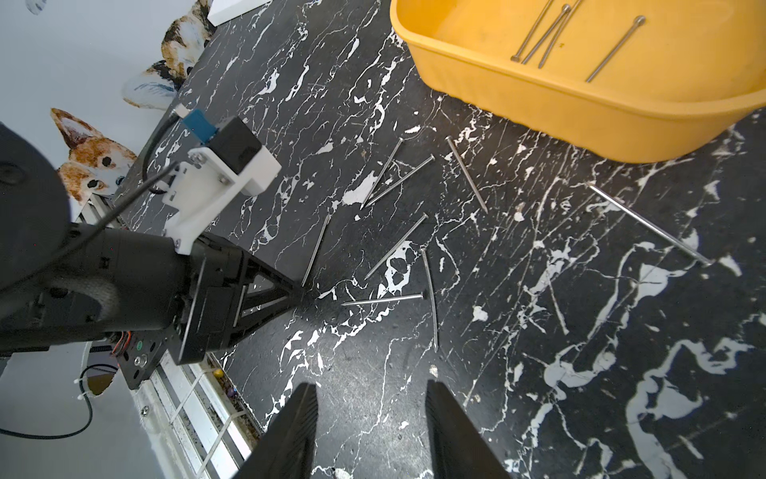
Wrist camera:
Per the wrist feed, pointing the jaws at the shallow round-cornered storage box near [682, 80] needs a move up.
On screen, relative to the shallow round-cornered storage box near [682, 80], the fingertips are lower.
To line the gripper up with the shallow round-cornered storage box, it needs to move 20.6 cm right.
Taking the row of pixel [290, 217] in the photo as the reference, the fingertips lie below it.
